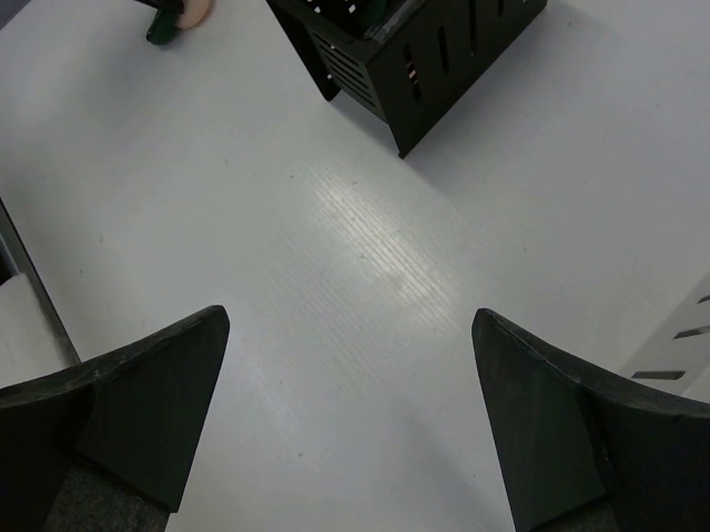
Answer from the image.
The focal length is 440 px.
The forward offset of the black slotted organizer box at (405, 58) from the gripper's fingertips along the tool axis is 21.5 cm.
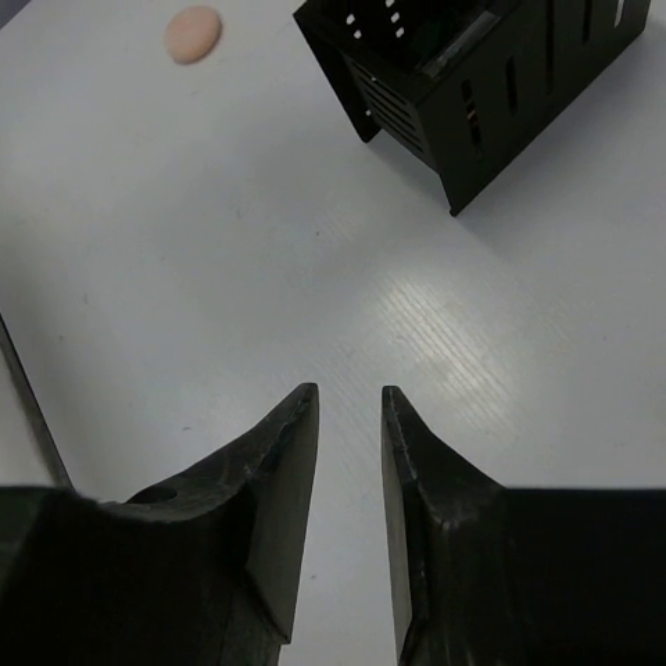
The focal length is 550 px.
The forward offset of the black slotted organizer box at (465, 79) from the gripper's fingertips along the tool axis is 20.0 cm.
